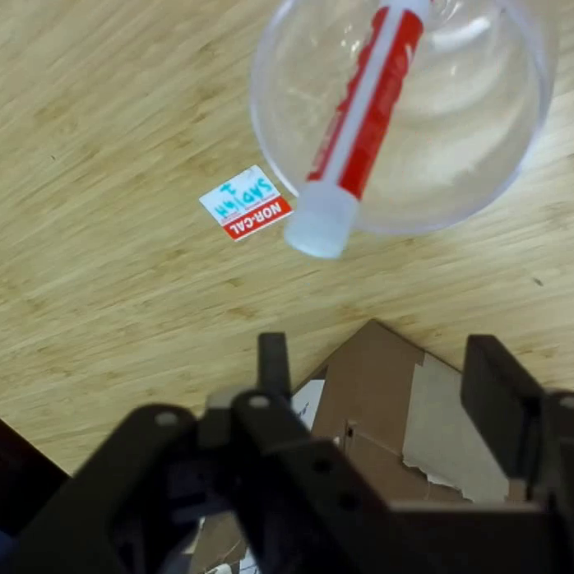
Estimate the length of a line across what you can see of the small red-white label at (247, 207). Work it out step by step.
Actual size ≈ 3.8 cm
Edges: (230, 179), (260, 229)
Size in pixels = √((260 − 230)² + (229 − 179)²) = 58 px
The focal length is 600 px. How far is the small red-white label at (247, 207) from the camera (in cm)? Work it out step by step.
Depth = focal length × actual size / size in pixels = 600 × 3.8 / 58 = 39.3 cm
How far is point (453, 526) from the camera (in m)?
0.09
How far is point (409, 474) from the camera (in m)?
0.34
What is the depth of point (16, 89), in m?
0.36
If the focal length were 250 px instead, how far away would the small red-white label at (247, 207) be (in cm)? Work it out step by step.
Depth = focal length × actual size / size in pixels = 250 × 3.8 / 58 = 16.4 cm
